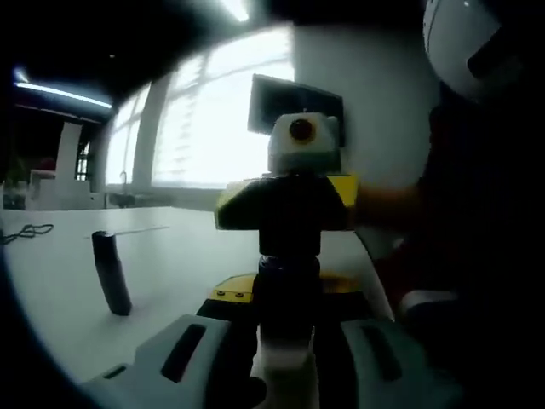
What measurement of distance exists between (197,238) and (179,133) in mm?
1652

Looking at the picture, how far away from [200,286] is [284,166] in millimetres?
189

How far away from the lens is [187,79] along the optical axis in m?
1.589

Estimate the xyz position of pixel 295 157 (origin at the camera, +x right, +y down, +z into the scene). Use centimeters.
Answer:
(1.7, -4.7, 19.4)

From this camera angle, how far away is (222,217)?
0.083 metres

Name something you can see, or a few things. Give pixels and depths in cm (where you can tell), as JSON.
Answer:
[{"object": "dark stick", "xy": [111, 274]}, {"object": "white desk", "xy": [179, 265], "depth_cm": 25.6}]

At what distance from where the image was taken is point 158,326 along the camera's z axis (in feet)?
0.360

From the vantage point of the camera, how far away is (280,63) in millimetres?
1233

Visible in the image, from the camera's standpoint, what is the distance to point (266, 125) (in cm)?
92.5

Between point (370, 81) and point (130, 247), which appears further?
point (370, 81)

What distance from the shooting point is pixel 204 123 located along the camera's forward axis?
1.483 metres

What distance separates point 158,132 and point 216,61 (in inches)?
42.30

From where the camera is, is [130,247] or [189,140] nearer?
[130,247]

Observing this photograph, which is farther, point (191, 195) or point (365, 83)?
point (191, 195)

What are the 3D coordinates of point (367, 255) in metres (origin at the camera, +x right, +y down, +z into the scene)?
(0.191, 0.119, 0.347)

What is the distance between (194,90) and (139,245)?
1.889 meters

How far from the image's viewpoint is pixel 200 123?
1500 millimetres

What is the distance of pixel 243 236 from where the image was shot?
1.618ft
